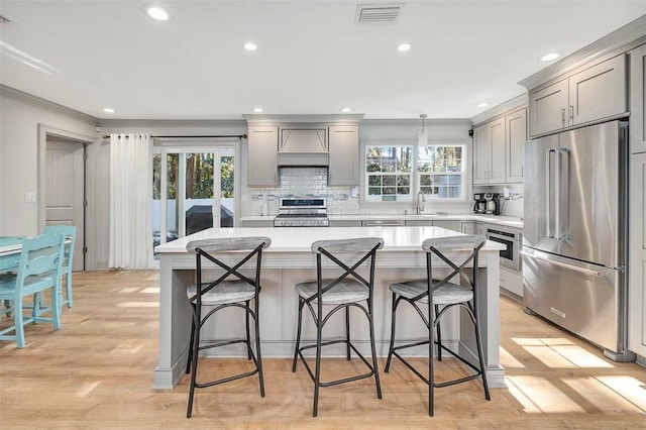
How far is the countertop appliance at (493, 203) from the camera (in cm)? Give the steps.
Opposite edges: (493, 192), (493, 214)
True span ≈ 34.6 cm
Span in the image = 214 − 192 = 22 px
Focal length ≈ 320 px
Distance = focal length × true span / span in the image = 320 × 34.6 / 22 = 503.3 cm
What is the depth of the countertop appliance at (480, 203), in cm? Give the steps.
Opposite edges: (480, 192), (479, 213)
True span ≈ 34.0 cm
Span in the image = √((480 − 479)² + (213 − 192)²) = 21 px
Distance = focal length × true span / span in the image = 320 × 34.0 / 21 = 518.1 cm
